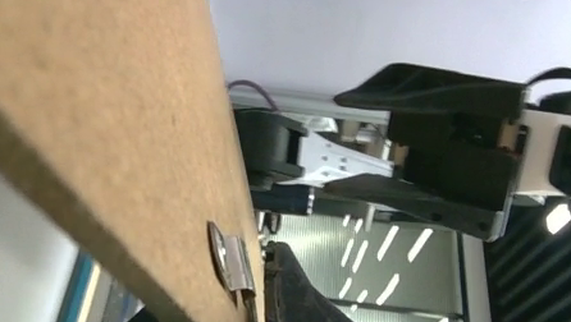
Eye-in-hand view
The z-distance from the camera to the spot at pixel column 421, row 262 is 181in.
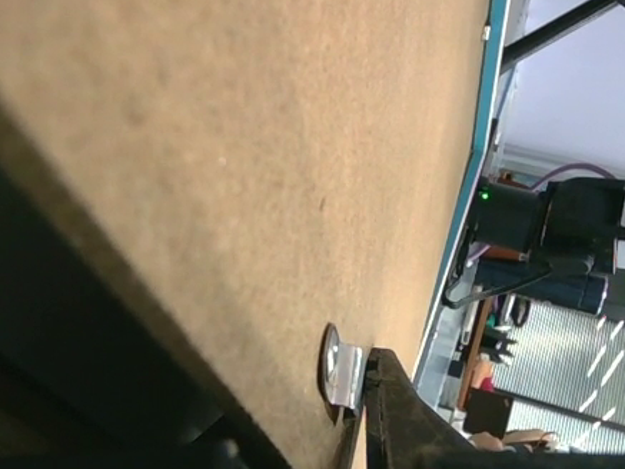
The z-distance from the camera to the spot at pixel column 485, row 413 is 109in.
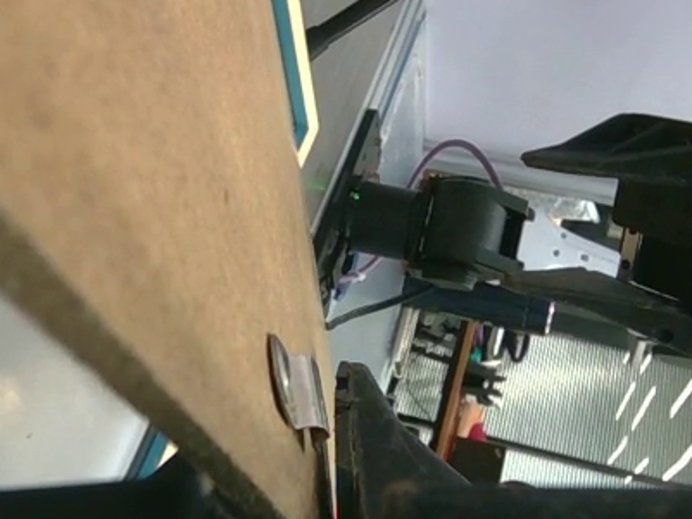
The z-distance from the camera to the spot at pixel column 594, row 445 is 155in.
